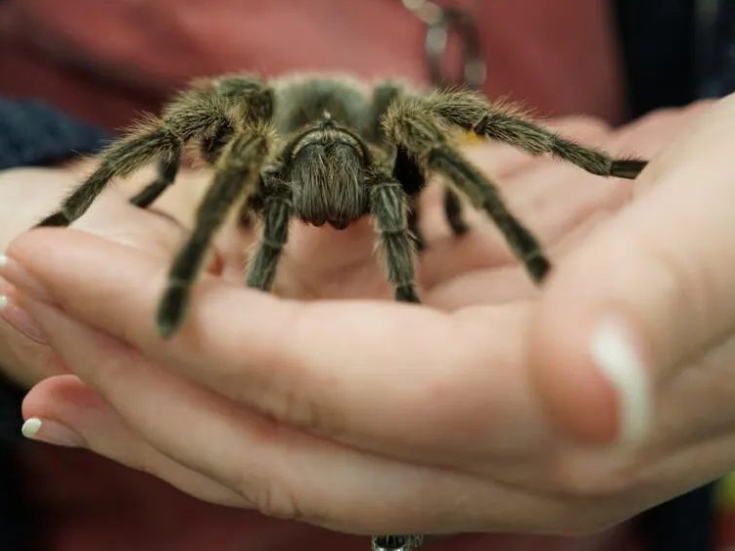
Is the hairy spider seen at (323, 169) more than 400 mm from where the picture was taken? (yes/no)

No.

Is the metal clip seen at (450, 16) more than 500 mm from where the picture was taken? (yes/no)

No.

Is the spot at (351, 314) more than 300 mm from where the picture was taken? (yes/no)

No.

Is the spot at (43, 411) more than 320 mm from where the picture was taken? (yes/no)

No.

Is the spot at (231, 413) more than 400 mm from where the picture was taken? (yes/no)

No.

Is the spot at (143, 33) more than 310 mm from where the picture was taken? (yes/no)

No.

